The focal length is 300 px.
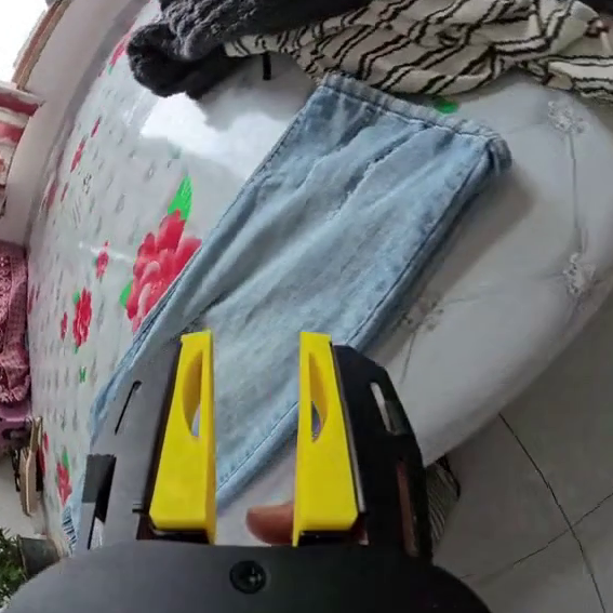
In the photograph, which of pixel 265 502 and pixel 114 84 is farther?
pixel 114 84

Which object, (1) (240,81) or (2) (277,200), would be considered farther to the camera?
(1) (240,81)

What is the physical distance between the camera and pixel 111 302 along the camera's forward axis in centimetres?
46.7

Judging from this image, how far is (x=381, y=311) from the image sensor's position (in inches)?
7.76

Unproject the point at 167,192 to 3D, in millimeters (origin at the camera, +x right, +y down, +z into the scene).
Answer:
(-197, -173, 401)

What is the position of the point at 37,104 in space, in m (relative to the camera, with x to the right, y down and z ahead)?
(-1.210, -1.061, 0.905)

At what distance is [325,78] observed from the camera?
0.219 metres

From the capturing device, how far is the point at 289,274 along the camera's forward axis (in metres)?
0.242

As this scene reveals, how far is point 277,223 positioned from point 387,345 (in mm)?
133

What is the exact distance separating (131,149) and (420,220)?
611 millimetres

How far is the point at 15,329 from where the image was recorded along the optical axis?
998 mm

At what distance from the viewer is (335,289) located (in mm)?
222

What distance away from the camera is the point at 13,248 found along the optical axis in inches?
48.94

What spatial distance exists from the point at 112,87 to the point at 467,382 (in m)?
1.252

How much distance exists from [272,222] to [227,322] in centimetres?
10.0

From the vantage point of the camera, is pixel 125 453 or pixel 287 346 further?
pixel 287 346

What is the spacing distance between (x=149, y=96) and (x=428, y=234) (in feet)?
2.226

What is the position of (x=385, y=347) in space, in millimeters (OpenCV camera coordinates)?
(54, 27, 204)

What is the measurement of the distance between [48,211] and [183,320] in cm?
135.0

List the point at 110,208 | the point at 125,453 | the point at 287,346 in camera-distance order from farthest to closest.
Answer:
1. the point at 110,208
2. the point at 287,346
3. the point at 125,453

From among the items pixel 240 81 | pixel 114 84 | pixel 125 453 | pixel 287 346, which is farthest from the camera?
pixel 114 84

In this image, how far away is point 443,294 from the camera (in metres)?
0.190

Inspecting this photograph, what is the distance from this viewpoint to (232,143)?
332 mm
